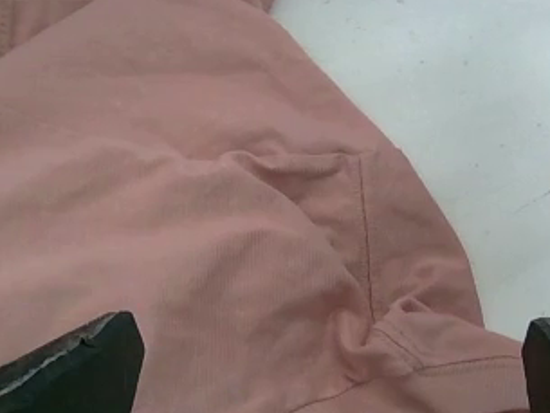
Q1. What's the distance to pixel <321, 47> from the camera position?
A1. ~35.7 centimetres

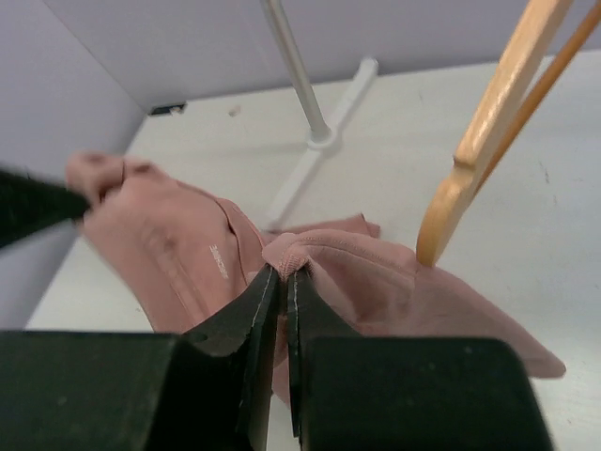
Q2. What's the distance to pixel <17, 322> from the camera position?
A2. ~68.9 centimetres

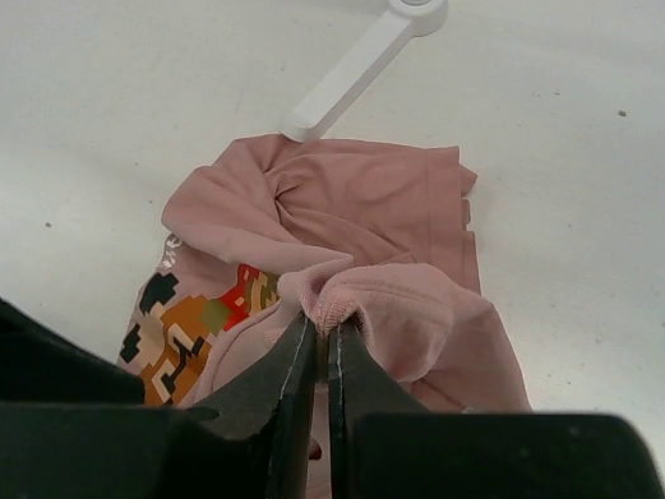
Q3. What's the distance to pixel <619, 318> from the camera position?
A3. ~35.7 centimetres

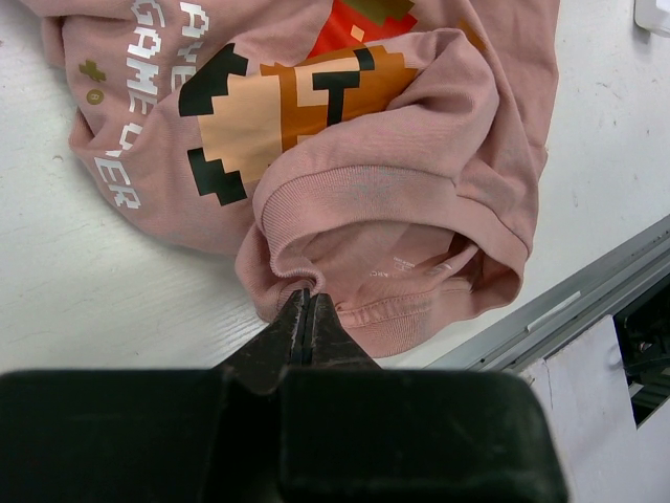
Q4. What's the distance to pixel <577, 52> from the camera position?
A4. ~35.7 centimetres

